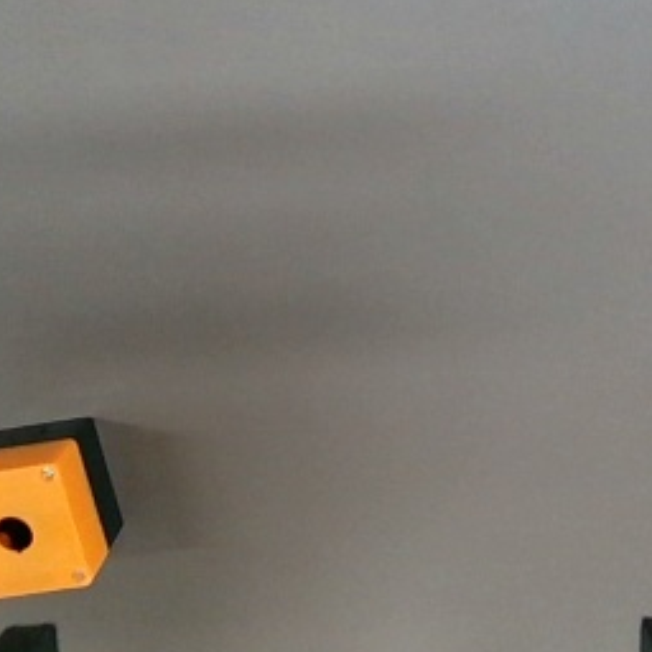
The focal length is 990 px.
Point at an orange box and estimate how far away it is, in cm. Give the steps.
Location: (29, 503)
Edge pixels: (6, 430), (52, 589)
Size in pixels = sqrt((52 - 6)^2 + (589 - 430)^2) = 166 px
Real size: about 9.7 cm
Depth = focal length * real size / size in pixels = 990 * 9.7 / 166 = 57.8 cm
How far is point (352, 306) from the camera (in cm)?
57.2
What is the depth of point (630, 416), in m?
0.588
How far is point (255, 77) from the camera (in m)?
0.535
